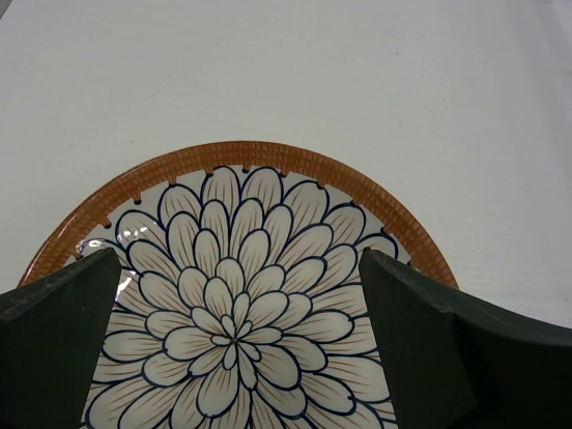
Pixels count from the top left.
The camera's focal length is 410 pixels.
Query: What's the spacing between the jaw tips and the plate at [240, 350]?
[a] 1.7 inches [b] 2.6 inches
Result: b
